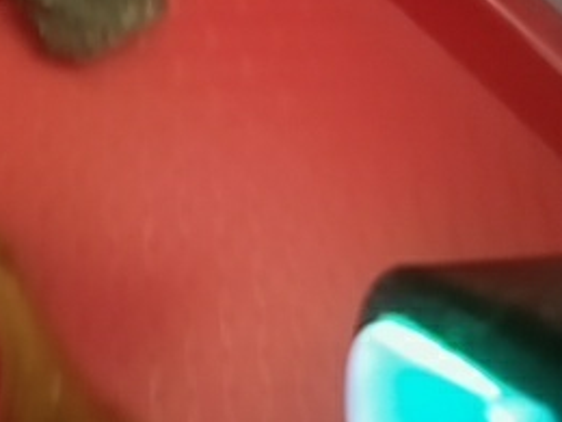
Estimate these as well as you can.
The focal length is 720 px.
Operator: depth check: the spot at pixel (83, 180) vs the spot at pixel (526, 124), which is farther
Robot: The spot at pixel (526, 124)
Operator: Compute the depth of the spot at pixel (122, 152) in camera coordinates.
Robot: Approx. 16.2 cm
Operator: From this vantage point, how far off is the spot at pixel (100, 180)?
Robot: Approx. 16.0 cm
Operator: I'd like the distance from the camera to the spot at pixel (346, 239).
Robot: Approx. 17.6 cm
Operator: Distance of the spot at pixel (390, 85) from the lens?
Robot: Approx. 18.1 cm
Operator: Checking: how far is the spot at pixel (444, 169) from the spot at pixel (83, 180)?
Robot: Approx. 8.6 cm
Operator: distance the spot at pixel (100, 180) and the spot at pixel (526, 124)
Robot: Approx. 10.5 cm
